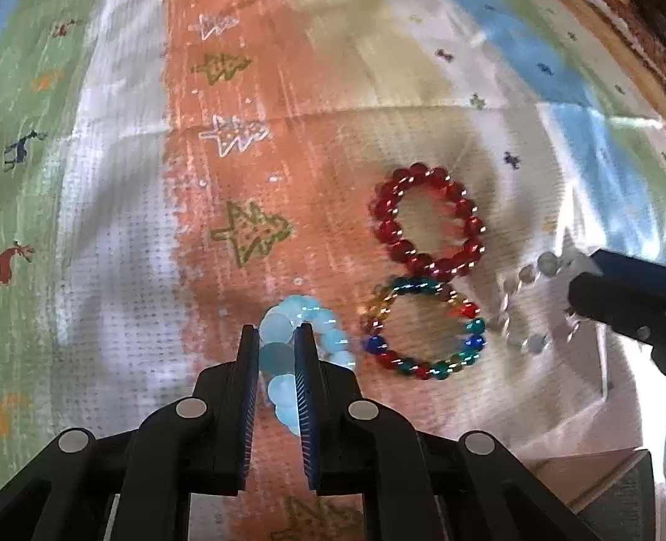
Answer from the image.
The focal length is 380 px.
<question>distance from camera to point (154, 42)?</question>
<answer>23.6 centimetres or so.</answer>
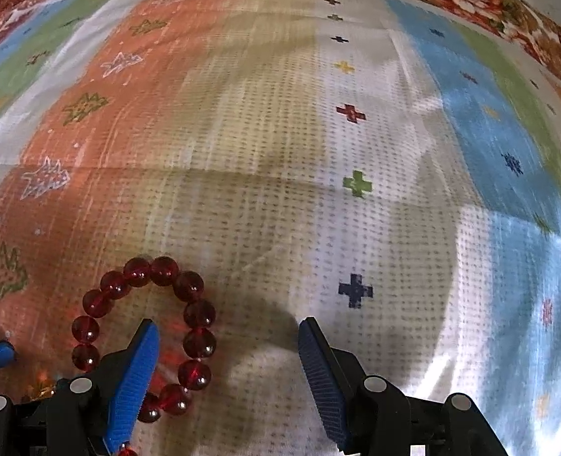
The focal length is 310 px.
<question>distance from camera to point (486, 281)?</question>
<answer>13.7 centimetres or so.</answer>
